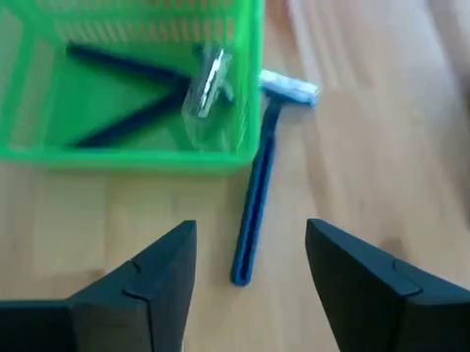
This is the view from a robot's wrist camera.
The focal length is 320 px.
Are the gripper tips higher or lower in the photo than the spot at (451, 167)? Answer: Lower.
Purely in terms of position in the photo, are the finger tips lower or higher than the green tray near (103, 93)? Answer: Lower.
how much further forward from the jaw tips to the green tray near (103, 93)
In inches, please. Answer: 4.7 inches.
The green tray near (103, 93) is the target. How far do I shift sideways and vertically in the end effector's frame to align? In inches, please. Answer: Left 3.7 inches, up 1.3 inches.
